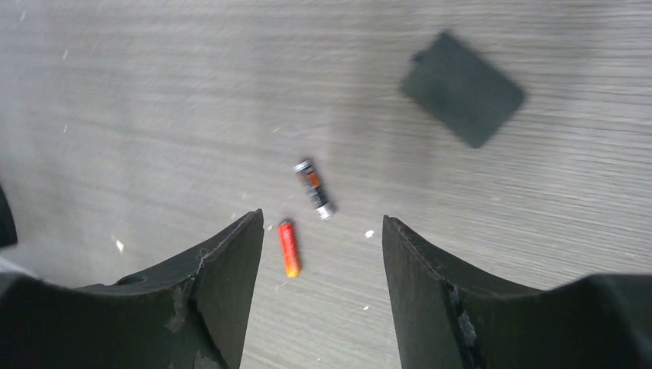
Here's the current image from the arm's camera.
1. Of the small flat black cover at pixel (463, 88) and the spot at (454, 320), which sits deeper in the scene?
The small flat black cover at pixel (463, 88).
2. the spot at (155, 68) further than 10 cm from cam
Yep.
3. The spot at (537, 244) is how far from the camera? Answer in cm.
18.9 cm.
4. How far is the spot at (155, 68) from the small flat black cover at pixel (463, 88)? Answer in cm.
22.6 cm.
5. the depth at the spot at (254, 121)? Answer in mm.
238 mm.
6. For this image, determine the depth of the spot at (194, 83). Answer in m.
0.247 m.
